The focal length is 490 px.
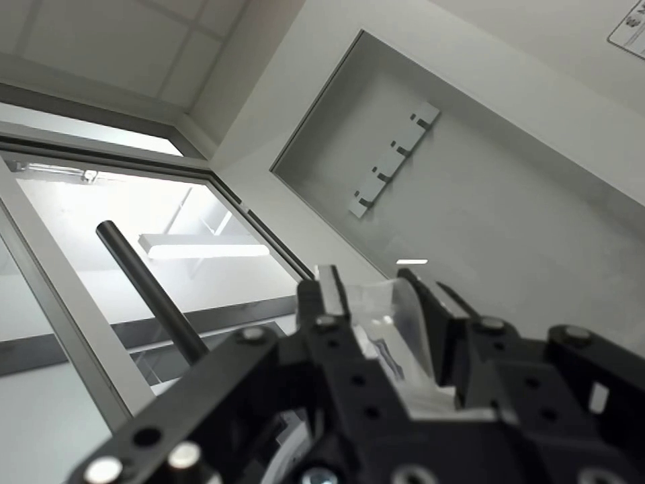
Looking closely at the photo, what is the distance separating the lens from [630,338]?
5.130ft

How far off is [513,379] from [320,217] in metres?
1.857

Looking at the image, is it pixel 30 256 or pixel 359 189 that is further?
pixel 359 189

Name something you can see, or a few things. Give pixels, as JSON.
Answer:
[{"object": "clear jug wall", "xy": [407, 323]}]

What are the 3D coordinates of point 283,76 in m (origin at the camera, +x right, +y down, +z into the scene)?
(-0.159, -0.664, 1.973)

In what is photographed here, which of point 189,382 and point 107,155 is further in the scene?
point 107,155

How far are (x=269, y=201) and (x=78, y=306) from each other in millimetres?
1096

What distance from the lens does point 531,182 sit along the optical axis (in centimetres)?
164.4

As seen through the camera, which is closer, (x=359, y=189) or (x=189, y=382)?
(x=189, y=382)

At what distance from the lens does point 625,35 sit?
157.0 centimetres

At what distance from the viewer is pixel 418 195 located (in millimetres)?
1817

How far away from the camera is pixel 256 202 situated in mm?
2115

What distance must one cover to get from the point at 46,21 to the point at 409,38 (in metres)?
1.164

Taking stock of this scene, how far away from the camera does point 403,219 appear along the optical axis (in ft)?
6.094

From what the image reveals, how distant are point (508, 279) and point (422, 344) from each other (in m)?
1.656

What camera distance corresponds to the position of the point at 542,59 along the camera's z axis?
1646mm

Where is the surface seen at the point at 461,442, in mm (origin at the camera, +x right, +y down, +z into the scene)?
(25, 37, 93)

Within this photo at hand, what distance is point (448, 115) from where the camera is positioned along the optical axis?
5.698 feet
